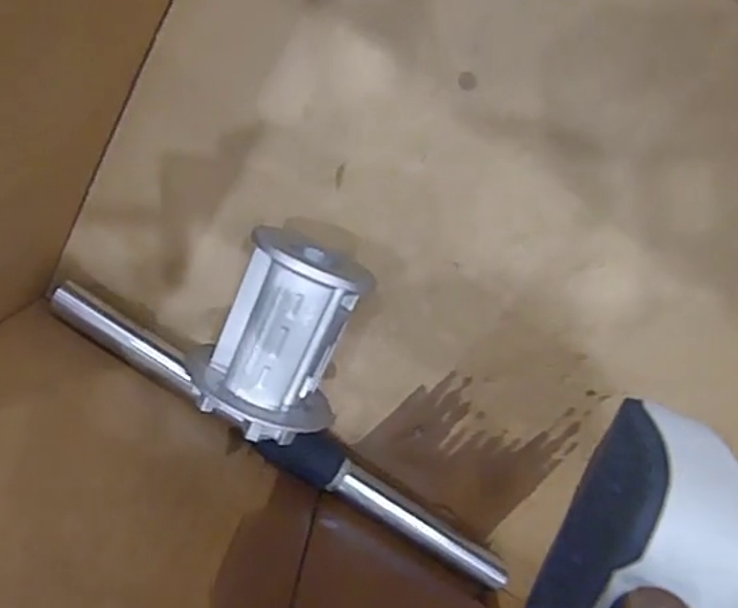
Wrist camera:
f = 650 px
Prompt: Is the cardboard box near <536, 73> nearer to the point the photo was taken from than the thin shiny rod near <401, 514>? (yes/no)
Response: Yes

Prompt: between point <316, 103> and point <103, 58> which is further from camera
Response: Looks like point <316, 103>.

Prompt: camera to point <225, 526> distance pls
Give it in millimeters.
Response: I'd say 219 millimetres.

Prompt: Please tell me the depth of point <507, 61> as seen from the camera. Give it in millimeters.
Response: Around 225 millimetres.

